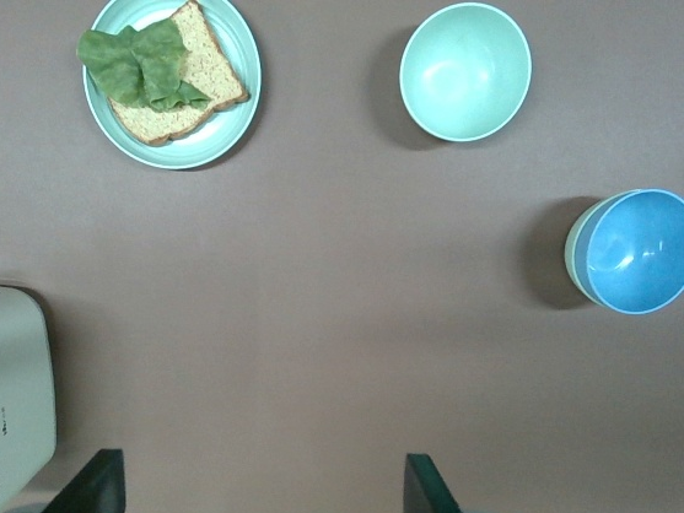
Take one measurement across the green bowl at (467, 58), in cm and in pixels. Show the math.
Real span ≈ 13.3 cm
Opposite edges: (400, 71), (531, 71)
Apparent span = 531 - 400 = 131 px
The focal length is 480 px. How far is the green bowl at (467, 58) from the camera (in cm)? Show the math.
Distance = focal length * real span / apparent span = 480 * 13.3 / 131 = 48.7 cm
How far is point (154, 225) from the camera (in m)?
0.582
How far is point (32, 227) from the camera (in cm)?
58.6
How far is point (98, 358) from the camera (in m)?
0.619
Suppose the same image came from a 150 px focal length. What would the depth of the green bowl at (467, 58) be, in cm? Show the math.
Distance = focal length * real span / apparent span = 150 * 13.3 / 131 = 15.2 cm
